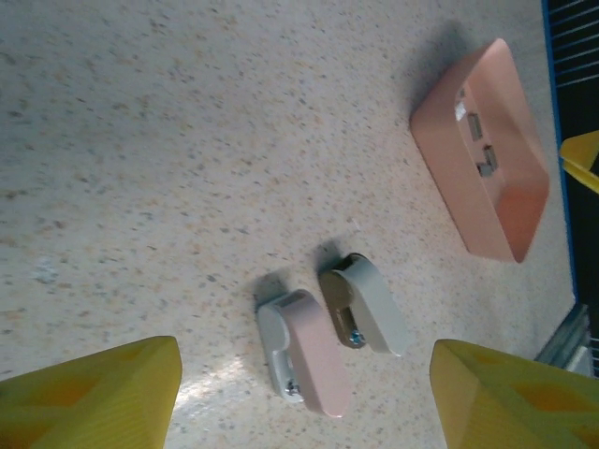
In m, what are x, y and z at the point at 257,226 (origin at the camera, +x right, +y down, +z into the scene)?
(-0.024, 0.002, 0.209)

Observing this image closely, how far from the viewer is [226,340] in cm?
19.5

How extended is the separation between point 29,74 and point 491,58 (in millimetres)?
357

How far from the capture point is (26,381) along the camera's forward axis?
6.7 cm

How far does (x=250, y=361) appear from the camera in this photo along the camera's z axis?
8.02 inches

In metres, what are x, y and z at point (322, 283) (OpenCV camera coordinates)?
(0.015, 0.038, 0.234)

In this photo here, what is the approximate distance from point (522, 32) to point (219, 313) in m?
0.523

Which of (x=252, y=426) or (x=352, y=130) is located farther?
(x=352, y=130)

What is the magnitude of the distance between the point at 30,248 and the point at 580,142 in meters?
0.389

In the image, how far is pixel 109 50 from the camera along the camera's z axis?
0.530 feet

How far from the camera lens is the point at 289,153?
0.224m

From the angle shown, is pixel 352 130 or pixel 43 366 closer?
pixel 43 366

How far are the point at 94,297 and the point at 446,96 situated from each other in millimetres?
271

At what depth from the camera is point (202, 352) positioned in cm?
18.6

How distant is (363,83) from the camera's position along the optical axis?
0.883 feet

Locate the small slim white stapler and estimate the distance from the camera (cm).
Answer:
(376, 303), 21.9 cm

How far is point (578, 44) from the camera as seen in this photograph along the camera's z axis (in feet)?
1.779

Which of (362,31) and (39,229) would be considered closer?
(39,229)
